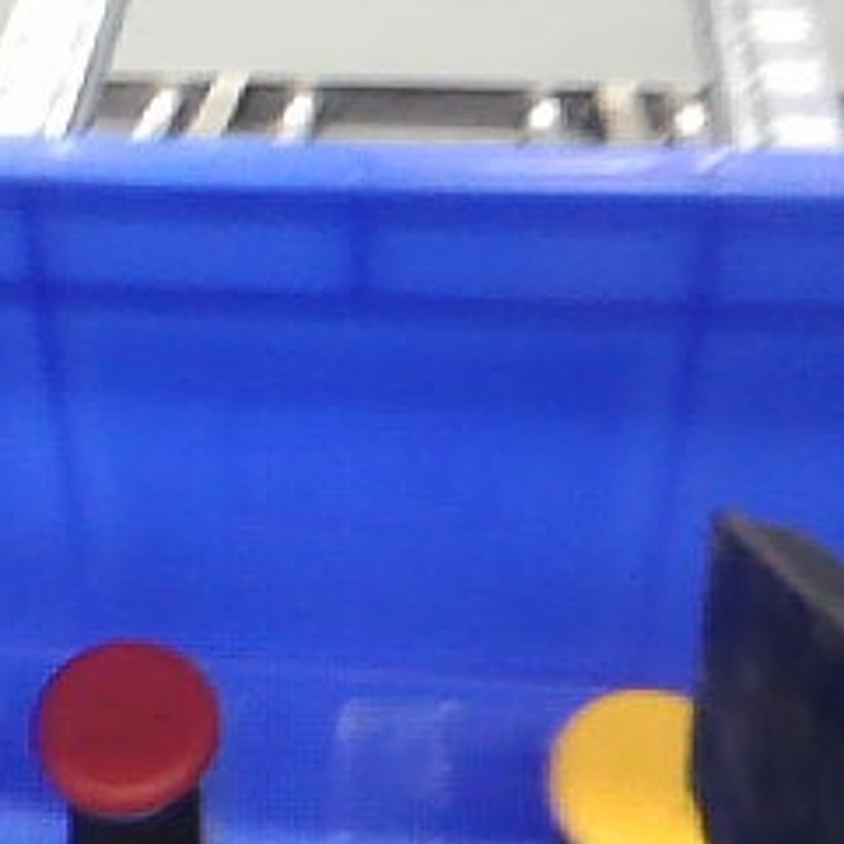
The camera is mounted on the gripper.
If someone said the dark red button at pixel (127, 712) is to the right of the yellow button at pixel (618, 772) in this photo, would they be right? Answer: no
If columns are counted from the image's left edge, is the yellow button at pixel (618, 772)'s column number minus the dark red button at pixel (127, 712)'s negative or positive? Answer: positive
